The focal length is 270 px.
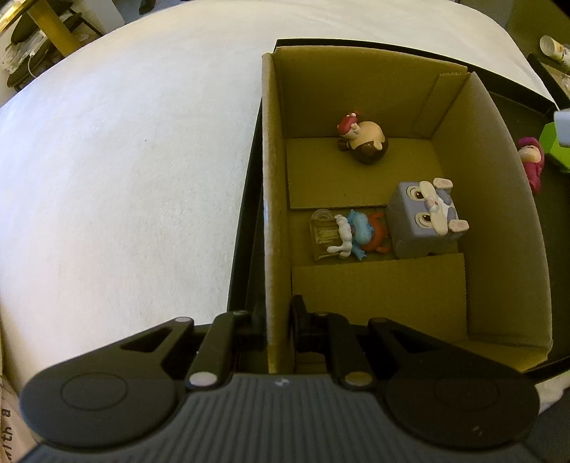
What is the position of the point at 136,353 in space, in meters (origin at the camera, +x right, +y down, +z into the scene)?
(-0.042, 0.033, 0.064)

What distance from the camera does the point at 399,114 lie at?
167 millimetres

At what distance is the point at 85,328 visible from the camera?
0.619 feet

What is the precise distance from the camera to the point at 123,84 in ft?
0.879

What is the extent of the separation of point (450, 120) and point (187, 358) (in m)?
0.219

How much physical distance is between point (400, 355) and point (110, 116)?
14.04 inches

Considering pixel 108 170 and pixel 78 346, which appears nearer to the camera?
pixel 78 346

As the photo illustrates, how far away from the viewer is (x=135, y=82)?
10.43 inches

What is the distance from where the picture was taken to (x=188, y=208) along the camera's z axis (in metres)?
0.204

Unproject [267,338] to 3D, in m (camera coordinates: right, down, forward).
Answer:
(-0.005, 0.034, 0.087)

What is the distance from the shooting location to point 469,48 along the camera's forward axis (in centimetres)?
22.7

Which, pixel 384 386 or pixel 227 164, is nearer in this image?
pixel 384 386

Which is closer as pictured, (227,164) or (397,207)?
(397,207)

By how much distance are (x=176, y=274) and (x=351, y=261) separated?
12.7 centimetres

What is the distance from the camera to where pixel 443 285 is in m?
0.154

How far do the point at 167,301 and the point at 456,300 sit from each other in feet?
0.690

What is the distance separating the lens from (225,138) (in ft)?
0.717

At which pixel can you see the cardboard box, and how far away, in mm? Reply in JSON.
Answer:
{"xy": [270, 214], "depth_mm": 96}
